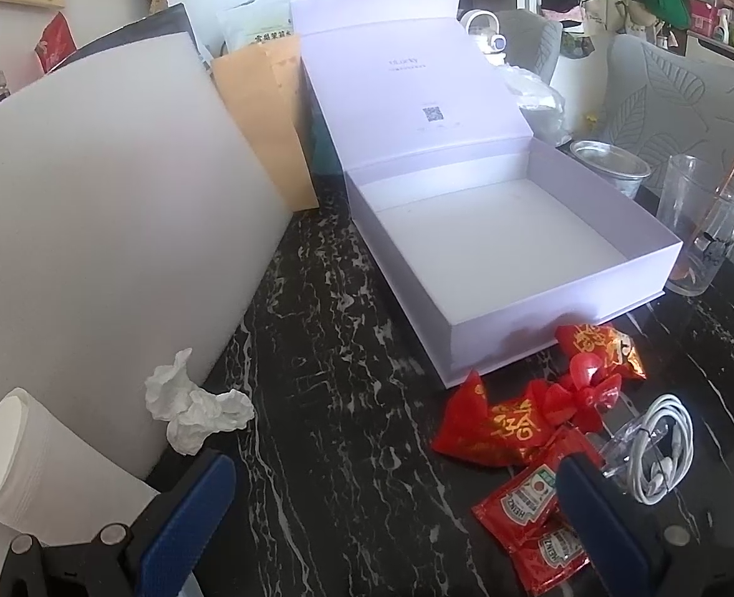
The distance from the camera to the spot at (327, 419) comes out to 24 centimeters.
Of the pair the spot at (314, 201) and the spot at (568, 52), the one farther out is the spot at (568, 52).
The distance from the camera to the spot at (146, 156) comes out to 23 centimeters.
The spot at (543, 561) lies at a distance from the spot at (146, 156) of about 35 centimeters.
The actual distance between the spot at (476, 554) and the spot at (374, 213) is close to 25 centimeters.
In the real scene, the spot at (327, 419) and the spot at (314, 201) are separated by 26 centimeters, point to point.
